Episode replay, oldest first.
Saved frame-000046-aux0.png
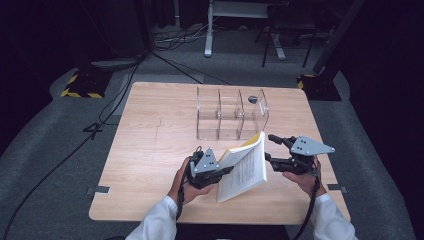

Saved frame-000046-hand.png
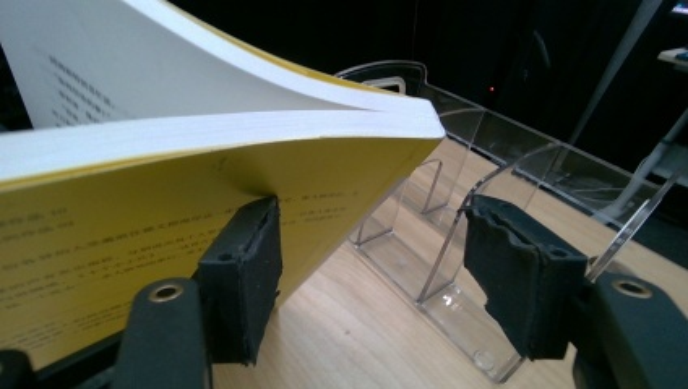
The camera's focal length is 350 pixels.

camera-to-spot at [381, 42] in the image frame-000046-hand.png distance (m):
1.53
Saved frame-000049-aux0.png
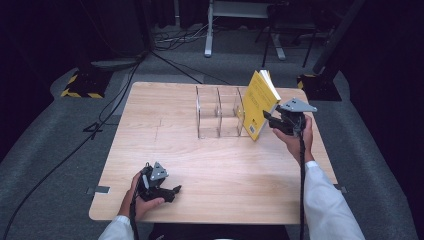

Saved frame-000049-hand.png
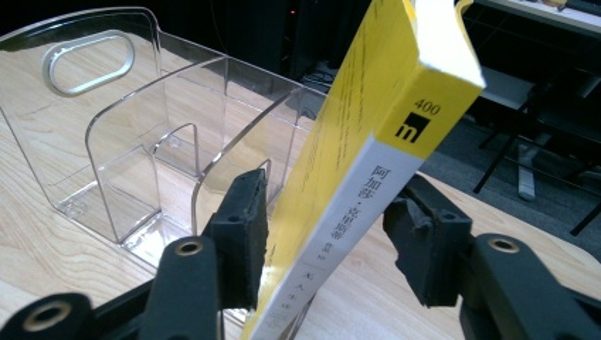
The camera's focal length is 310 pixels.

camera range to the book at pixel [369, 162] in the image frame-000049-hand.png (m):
0.08
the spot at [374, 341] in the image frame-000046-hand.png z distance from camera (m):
0.26
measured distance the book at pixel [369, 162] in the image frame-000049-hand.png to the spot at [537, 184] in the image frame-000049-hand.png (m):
1.91
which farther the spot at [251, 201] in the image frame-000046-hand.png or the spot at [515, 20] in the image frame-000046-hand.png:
spot at [515, 20] in the image frame-000046-hand.png
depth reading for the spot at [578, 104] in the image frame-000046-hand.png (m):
1.87
